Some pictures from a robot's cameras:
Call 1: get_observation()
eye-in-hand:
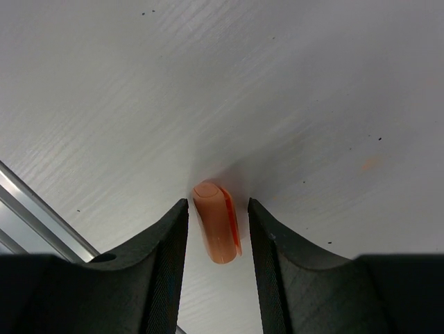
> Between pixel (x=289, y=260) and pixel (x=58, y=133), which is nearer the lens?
pixel (x=289, y=260)
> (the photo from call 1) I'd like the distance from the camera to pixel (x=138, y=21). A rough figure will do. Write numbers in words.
twelve centimetres
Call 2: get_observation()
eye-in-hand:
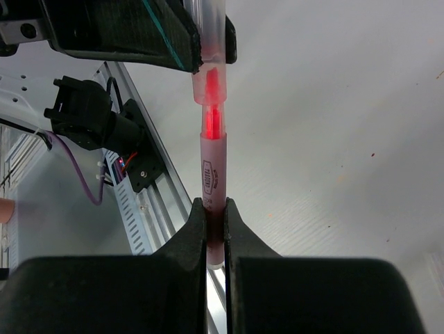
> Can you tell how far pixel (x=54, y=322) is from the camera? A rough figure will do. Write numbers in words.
three centimetres
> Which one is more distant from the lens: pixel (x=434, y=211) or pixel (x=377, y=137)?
pixel (x=377, y=137)
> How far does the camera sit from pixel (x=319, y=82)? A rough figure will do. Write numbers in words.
thirty-two centimetres
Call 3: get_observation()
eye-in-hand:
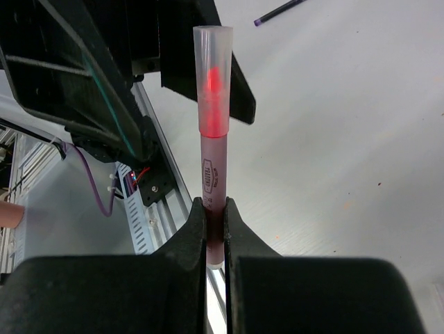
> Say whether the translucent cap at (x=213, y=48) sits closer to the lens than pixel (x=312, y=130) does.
yes
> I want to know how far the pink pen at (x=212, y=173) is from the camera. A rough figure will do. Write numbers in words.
eleven centimetres
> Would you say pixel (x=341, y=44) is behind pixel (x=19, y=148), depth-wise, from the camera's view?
no
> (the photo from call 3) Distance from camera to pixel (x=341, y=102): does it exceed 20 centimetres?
yes
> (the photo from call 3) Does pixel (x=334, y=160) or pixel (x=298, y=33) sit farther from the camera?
pixel (x=298, y=33)
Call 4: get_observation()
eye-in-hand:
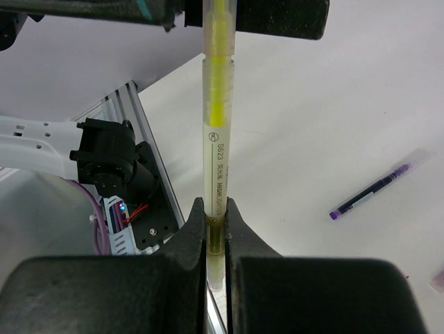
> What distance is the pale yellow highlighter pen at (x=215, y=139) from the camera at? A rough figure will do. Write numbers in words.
nine centimetres
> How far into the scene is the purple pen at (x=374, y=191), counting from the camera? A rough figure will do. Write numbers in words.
thirty-three centimetres
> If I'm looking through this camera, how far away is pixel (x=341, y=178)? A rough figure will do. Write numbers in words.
thirty-six centimetres
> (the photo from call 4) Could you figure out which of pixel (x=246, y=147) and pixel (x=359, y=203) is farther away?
pixel (x=246, y=147)
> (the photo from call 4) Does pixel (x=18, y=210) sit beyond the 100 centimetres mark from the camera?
no
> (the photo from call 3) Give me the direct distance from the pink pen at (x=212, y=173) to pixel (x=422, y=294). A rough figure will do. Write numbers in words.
twenty-three centimetres
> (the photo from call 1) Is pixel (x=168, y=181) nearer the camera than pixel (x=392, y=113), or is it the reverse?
pixel (x=392, y=113)
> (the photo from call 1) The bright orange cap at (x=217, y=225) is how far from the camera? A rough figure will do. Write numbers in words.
fourteen centimetres
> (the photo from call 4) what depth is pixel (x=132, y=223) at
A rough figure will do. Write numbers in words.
forty-three centimetres
